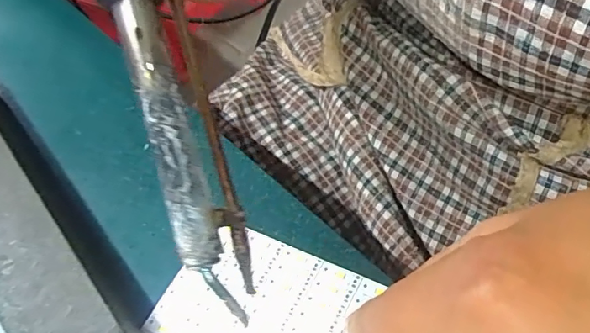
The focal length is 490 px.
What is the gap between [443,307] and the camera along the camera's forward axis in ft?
0.326

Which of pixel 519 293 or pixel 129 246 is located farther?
pixel 129 246

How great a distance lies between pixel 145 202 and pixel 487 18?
0.536 feet

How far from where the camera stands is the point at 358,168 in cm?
27.2

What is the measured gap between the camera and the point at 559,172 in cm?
20.6

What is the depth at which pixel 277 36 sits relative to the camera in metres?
0.401

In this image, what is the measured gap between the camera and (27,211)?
21.8 centimetres

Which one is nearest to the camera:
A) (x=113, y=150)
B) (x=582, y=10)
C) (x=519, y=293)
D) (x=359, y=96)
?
(x=519, y=293)

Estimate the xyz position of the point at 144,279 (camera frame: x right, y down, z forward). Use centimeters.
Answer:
(-5.9, 4.7, 21.2)

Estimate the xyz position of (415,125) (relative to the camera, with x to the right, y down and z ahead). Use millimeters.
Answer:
(66, -22, 260)

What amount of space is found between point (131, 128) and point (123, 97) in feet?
0.077

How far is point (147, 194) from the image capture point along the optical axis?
0.235m

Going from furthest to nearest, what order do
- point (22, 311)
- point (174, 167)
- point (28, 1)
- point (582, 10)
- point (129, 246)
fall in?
point (28, 1)
point (129, 246)
point (22, 311)
point (174, 167)
point (582, 10)

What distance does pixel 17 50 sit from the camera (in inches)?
12.10

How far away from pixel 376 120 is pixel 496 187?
79mm

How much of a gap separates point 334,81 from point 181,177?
0.160 metres

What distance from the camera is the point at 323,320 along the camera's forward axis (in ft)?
0.604

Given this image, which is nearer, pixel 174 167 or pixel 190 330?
pixel 174 167

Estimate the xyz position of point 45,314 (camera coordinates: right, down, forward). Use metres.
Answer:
(-0.086, 0.053, 0.190)

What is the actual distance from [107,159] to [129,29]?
10.2 centimetres

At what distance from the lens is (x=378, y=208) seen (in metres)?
0.261

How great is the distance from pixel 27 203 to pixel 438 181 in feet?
0.612

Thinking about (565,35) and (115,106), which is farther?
(115,106)
